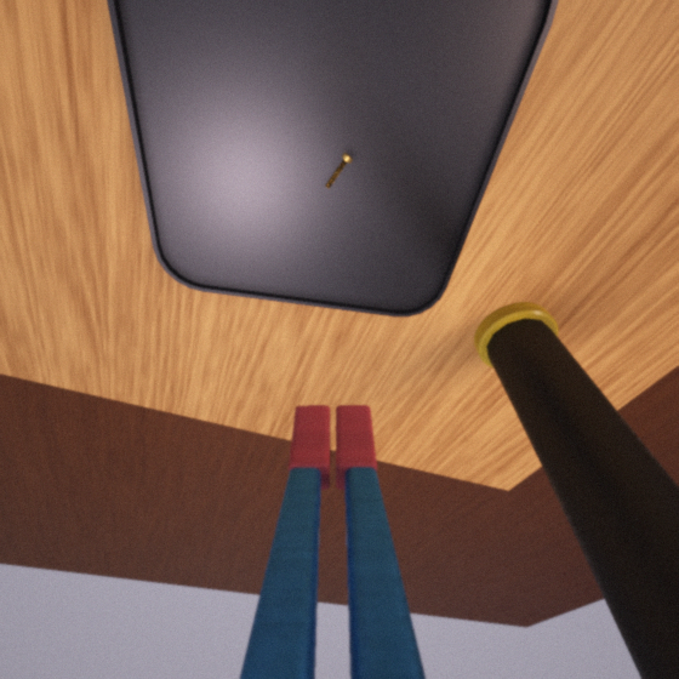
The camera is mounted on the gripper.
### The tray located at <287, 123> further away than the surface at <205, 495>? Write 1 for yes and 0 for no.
0

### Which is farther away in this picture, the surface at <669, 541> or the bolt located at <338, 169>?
the bolt located at <338, 169>

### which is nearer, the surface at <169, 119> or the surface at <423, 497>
the surface at <169, 119>

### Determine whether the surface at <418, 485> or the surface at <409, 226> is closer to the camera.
the surface at <409, 226>

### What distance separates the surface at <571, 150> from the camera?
about 0.297 meters

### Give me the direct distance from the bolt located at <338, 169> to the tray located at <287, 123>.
about 0.053 meters

